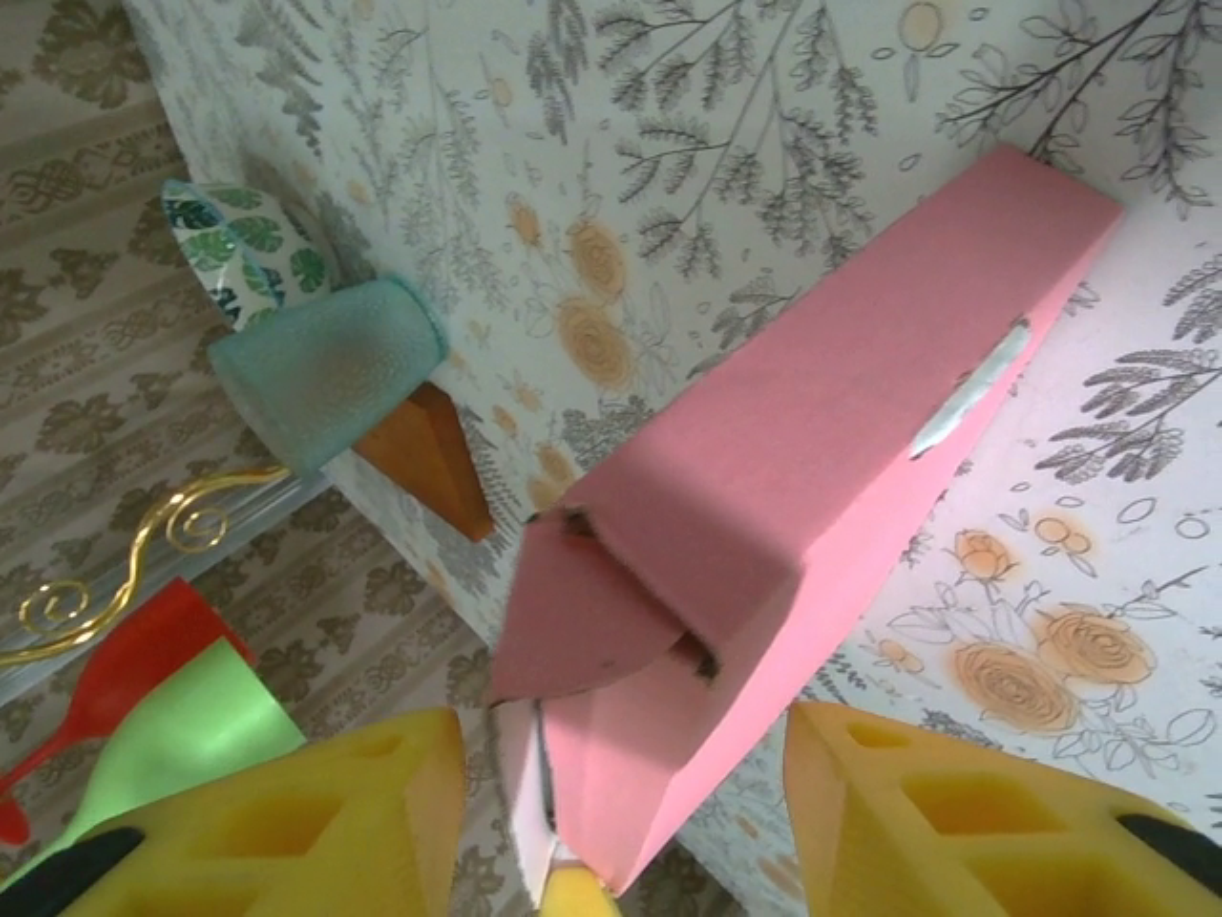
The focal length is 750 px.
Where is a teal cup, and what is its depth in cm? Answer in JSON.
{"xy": [312, 373], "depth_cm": 34.1}
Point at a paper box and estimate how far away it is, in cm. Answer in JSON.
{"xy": [711, 562], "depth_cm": 9.4}
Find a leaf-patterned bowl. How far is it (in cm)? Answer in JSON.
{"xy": [252, 253], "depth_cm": 37.9}
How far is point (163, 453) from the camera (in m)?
0.727
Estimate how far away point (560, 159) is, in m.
0.252
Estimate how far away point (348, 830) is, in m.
0.064
